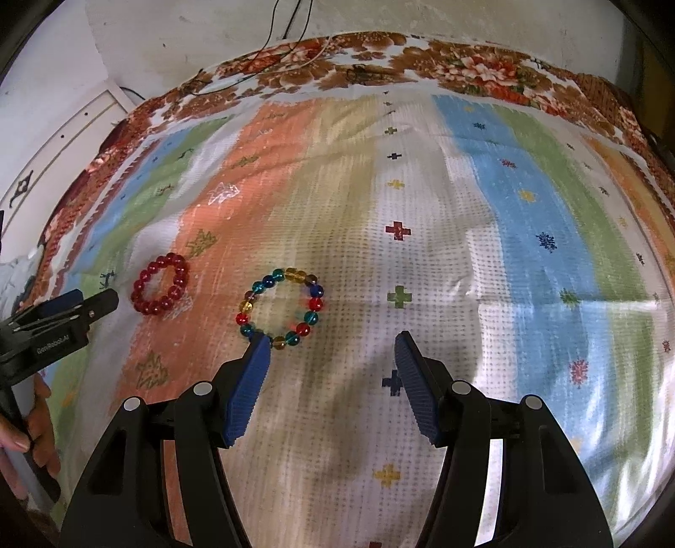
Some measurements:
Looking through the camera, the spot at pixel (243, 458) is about 12.5 centimetres away.
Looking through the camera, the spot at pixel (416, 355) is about 9.7 centimetres away.
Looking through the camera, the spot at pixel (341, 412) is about 13.7 centimetres away.
